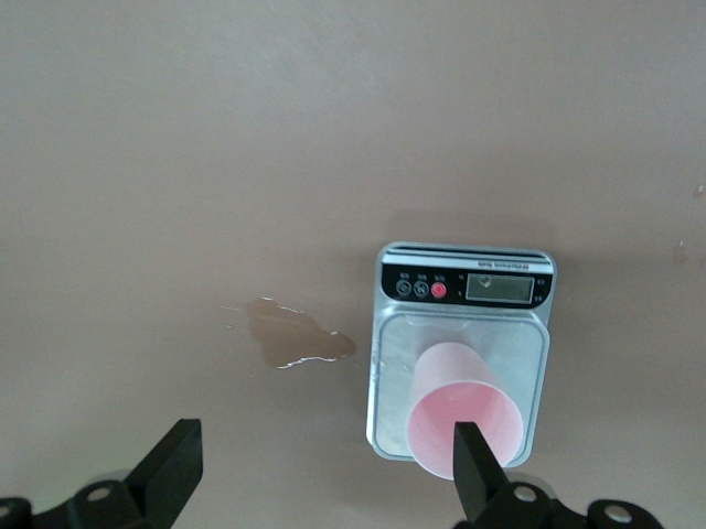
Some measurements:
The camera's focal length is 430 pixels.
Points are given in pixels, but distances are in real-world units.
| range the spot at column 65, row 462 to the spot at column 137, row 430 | 9.7 cm |
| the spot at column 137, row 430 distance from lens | 43.9 cm |
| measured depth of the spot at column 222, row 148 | 35.4 cm |
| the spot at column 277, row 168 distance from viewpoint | 35.6 cm |
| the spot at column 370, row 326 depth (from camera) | 39.2 cm |
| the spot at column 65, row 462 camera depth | 45.6 cm |
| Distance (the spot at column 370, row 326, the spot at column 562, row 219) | 18.8 cm |
